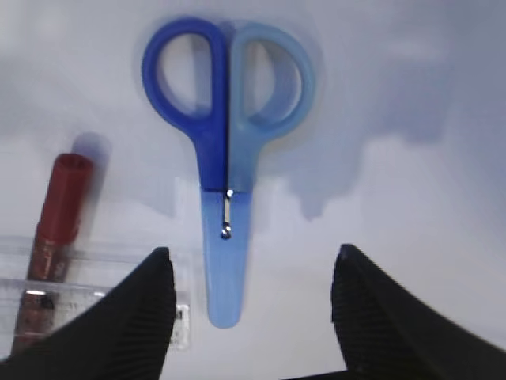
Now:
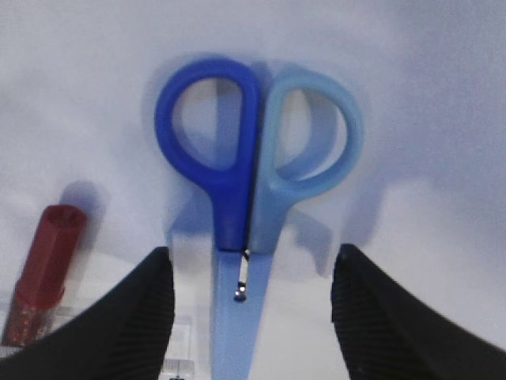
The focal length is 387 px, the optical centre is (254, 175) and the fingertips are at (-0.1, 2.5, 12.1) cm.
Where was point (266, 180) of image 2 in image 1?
[237, 125]
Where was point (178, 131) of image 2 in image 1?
[162, 85]
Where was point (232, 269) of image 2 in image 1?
[216, 209]
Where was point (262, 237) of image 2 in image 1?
[239, 178]
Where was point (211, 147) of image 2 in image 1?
[191, 98]
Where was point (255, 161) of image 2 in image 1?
[227, 108]
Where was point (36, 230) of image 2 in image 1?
[51, 177]
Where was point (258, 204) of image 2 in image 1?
[233, 147]
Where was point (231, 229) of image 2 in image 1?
[212, 171]
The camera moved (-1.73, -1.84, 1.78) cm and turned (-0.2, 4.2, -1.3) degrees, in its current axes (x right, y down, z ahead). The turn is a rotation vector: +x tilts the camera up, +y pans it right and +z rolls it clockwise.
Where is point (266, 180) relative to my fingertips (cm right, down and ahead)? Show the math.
Match in image 1: (237, 125)
Lens distortion: small
Without the rotation = (237, 125) rotated by (0.2, -4.2, 1.3) degrees = (210, 123)
Parallax in y = 123 - 180 = -57 px
Pixels from centre = 123 - 175 = -52 px
Depth = (focal length × move down - pixels from centre × move ahead) / parallax = (387 × (-1.84) - (-52) × 1.78) / (-57) = (-712.08 - (-92.56)) / (-57) = -619.52 / (-57) = 10.9 cm
Right of the camera = (x - centre x) × depth / focal length = (266 - 254) × 10.9 / 387 = 0.3 cm
Down from the camera = (y - centre y) × depth / focal length = (180 - 175) × 10.9 / 387 = 0.1 cm
From the fingertips = (right, down, depth) - fingertips = (0.3, 0.1, 10.9) - (-0.1, 2.5, 12.1) = (0.4, -2.4, -1.2) cm
Would closing now pinch that exact spot? no
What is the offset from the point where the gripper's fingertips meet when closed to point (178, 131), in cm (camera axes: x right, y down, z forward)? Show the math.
Match in image 1: (162, 85)
Lens distortion: small
Without the rotation = (162, 85) rotated by (0.2, -4.2, 1.3) degrees = (133, 79)
Parallax in y = 79 - 131 = -52 px
Pixels from centre = 79 - 175 = -96 px
Depth = (focal length × move down - pixels from centre × move ahead) / parallax = (387 × (-1.84) - (-96) × 1.78) / (-52) = (-712.08 - (-170.88)) / (-52) = -541.2 / (-52) = 10.4 cm
Right of the camera = (x - centre x) × depth / focal length = (178 - 254) × 10.4 / 387 = -2.0 cm
Down from the camera = (y - centre y) × depth / focal length = (131 - 175) × 10.4 / 387 = -1.2 cm
From the fingertips = (right, down, depth) - fingertips = (-2.0, -1.2, 10.4) - (-0.1, 2.5, 12.1) = (-1.9, -3.7, -1.7) cm
Would closing now pinch that exact spot? no
